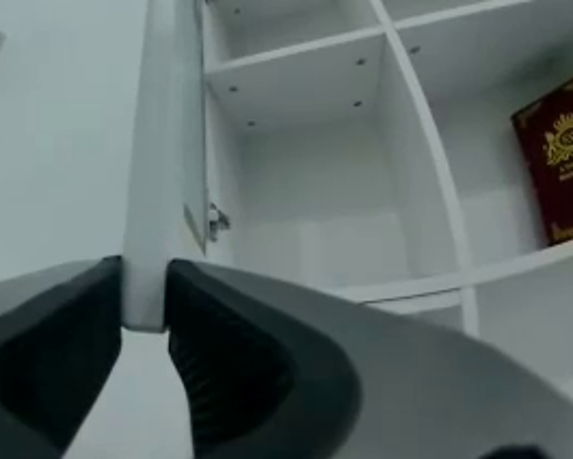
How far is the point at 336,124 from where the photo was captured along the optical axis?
2.020ft

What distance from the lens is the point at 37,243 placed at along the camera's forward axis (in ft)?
2.249

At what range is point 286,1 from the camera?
0.612 m

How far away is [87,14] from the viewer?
0.814 metres

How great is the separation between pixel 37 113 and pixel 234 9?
0.710 m

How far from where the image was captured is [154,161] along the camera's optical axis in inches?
4.52

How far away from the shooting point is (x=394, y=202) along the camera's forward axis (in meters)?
0.586

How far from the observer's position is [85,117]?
2.401ft

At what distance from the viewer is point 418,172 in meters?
0.436

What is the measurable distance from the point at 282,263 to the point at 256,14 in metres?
0.520

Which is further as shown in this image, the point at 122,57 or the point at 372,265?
the point at 122,57

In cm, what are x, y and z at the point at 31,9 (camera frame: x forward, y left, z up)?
(90.6, 109.4, 93.0)

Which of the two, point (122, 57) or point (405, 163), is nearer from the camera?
point (405, 163)

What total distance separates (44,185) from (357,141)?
0.769 metres

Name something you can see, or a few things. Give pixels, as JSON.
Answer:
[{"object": "door", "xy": [156, 85]}]

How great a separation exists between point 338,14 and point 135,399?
33.53 inches

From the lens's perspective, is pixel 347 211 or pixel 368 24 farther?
pixel 347 211

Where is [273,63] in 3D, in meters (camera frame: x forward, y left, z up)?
(0.419, 0.006, 0.219)
